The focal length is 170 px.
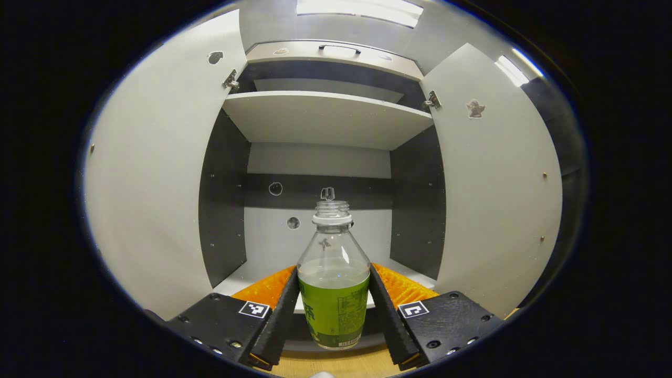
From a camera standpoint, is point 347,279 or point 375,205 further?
point 375,205

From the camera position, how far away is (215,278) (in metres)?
0.236

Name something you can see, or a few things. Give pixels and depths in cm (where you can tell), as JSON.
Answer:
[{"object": "clear green-labelled plastic bottle", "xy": [334, 286]}, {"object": "grey two-door cabinet", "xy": [325, 118], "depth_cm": 35.9}]

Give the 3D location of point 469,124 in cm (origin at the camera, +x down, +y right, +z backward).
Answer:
(-14.6, 24.6, -22.4)

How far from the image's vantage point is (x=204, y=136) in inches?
7.54

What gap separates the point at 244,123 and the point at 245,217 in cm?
29.8

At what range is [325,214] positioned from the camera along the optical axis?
4.95 inches

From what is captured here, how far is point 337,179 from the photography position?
51.4 centimetres

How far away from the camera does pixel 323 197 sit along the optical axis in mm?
500

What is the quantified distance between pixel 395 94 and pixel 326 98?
27.4 centimetres

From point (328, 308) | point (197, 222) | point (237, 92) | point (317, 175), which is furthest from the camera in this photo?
point (317, 175)

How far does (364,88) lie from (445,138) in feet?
0.919

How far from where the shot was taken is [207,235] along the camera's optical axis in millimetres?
239

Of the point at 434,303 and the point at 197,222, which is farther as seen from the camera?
the point at 197,222

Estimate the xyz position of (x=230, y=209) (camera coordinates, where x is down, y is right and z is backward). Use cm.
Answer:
(4.8, -27.1, -36.0)

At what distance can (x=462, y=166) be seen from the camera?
0.258 meters

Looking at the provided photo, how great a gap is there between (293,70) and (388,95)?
0.951 feet

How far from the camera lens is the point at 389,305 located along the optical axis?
0.075 m
